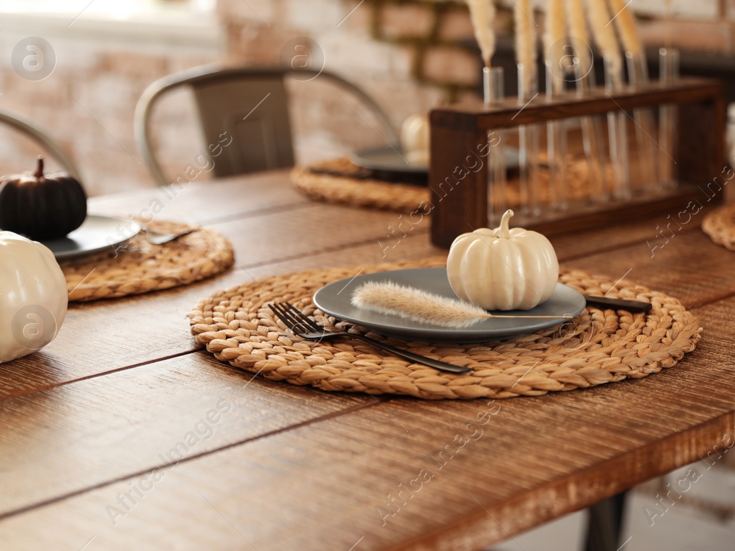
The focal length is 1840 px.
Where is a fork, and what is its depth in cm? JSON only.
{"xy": [321, 332], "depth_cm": 139.8}
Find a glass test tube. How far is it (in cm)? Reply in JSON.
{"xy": [495, 148], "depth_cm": 173.7}
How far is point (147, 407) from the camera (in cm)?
128.3
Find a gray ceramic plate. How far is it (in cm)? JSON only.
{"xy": [442, 287], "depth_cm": 147.4}
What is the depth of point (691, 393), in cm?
130.5
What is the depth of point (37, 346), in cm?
138.0
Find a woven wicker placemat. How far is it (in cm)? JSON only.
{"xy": [491, 361], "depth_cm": 134.1}
